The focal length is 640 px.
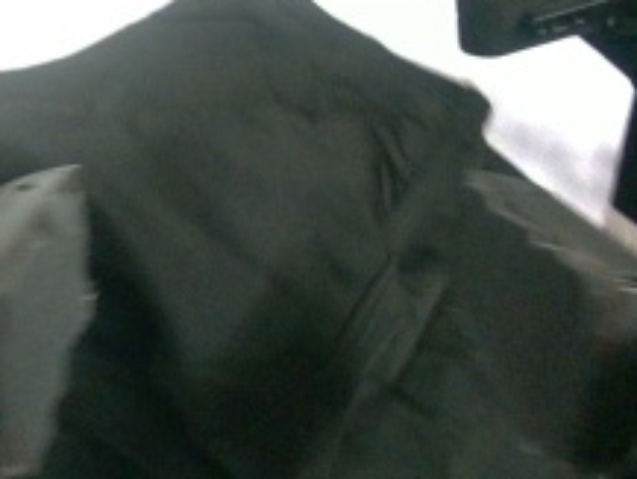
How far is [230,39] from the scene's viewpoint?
0.24 metres

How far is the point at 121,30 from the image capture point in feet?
0.71

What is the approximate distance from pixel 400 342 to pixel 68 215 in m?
0.15

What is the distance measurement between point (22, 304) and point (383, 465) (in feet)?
0.48

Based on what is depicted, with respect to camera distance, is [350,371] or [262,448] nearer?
[262,448]

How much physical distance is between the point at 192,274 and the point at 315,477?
65mm

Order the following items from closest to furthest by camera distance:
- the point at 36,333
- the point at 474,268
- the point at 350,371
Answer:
the point at 36,333, the point at 474,268, the point at 350,371

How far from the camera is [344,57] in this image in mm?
271

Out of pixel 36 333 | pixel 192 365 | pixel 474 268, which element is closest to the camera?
pixel 36 333

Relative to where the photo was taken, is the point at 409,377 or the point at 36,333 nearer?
the point at 36,333

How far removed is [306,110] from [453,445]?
129mm

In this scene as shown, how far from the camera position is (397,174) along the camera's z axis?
0.26 m

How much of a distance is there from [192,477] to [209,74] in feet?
0.46

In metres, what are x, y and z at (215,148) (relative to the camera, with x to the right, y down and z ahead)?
(-0.035, -0.031, 0.213)

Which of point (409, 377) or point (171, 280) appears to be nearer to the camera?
point (171, 280)

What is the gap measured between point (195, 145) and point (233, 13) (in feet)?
0.24

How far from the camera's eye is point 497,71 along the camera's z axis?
13.36 inches

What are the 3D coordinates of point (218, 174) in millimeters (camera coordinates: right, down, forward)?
(-33, -21, 207)

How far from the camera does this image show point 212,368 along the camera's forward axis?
172 mm

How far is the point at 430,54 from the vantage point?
314 mm

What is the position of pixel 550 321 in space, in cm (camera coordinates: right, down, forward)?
(2.7, 1.0, 8.3)

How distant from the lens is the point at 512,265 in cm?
9.0

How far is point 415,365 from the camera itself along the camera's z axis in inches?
8.52
